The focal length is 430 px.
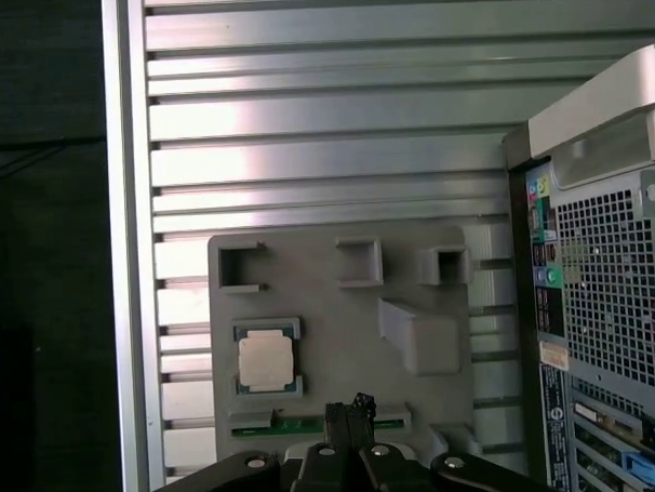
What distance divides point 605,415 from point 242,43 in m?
0.405

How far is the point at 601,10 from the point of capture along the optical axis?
0.382 meters

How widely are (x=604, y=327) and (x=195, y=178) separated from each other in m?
0.327

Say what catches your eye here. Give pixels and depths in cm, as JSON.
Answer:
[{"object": "cpu", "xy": [266, 362], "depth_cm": 34.1}, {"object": "narrow green circuit strip", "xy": [290, 425], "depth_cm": 34.1}, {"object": "grey fixture", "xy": [322, 310], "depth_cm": 36.0}]

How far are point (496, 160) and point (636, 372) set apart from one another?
19.8cm

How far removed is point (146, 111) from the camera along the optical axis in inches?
14.53

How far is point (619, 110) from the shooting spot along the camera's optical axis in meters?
0.227

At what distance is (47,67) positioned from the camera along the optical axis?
121.5 centimetres

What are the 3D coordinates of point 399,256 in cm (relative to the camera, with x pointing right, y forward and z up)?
(6.1, 36.6, -0.9)

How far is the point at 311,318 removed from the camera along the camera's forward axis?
1.180ft

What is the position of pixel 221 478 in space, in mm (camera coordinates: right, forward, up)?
(-24, 94, -52)

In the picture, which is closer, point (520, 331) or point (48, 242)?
point (520, 331)

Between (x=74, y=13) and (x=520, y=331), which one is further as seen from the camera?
(x=74, y=13)

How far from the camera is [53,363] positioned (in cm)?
117.3

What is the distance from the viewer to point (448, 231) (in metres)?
0.369

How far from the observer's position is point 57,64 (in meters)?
1.215

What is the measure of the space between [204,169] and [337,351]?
193 millimetres

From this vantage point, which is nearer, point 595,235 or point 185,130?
point 595,235
